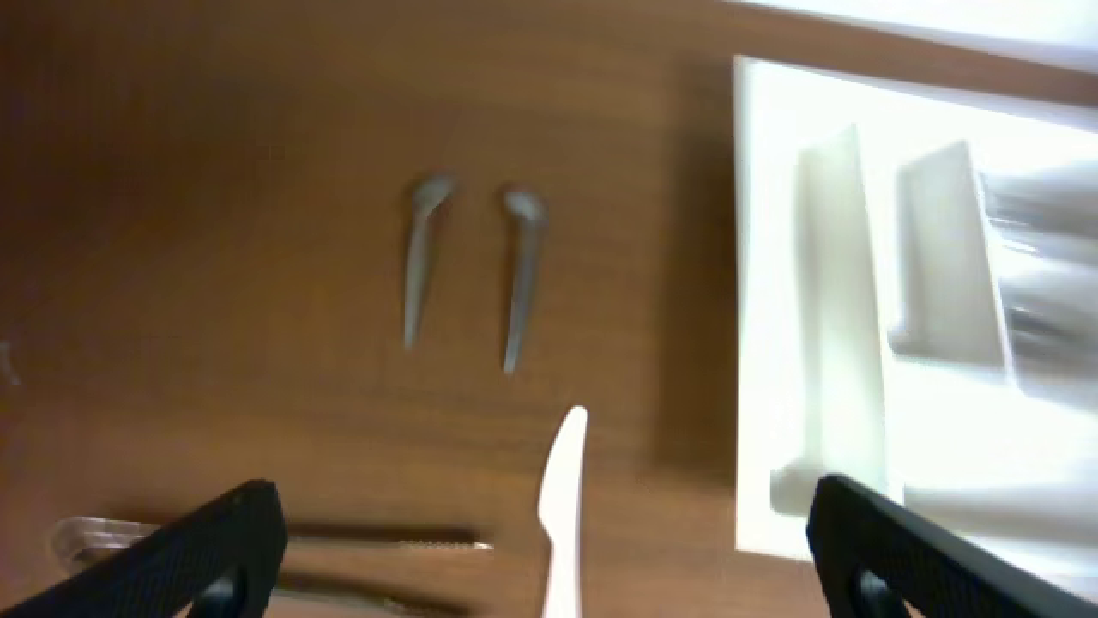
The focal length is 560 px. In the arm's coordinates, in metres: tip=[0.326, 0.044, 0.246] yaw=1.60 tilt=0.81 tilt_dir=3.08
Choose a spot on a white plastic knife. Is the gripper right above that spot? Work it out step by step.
White plastic knife: at (558, 503)
Where the gripper would land: (510, 514)
Offset right in the picture ≈ 0.029 m
Offset up in the picture ≈ 0.006 m
Picture right, in the arm's axes = (cos(yaw), sin(yaw)) = (cos(1.60), sin(1.60)) = (-0.029, 1.000)
Picture up, in the arm's axes = (-sin(yaw), cos(yaw)) = (-1.000, -0.029)
Move = offset right · picture right + offset up · picture up = 0.029 · (-0.029, 1.000) + 0.006 · (-1.000, -0.029) = (-0.007, 0.029) m
Goal = tip + move = (0.326, 0.044) + (-0.007, 0.029) = (0.319, 0.073) m
Length of the move = √((-0.007)² + 0.029²) = 0.030 m
Lined up (within 0.02 m)? 0.030 ≥ 0.02, so no
